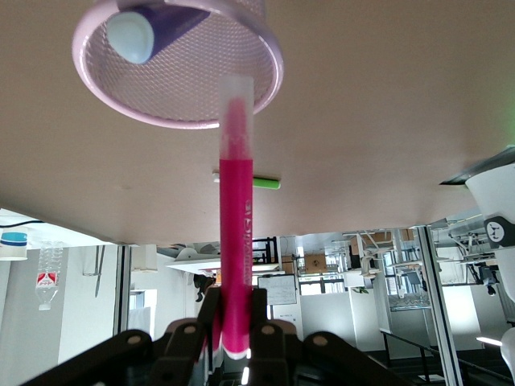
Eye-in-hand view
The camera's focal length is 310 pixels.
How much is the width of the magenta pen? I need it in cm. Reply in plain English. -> It's about 1.4 centimeters across.
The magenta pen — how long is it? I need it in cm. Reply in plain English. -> Maybe 12.3 centimeters.
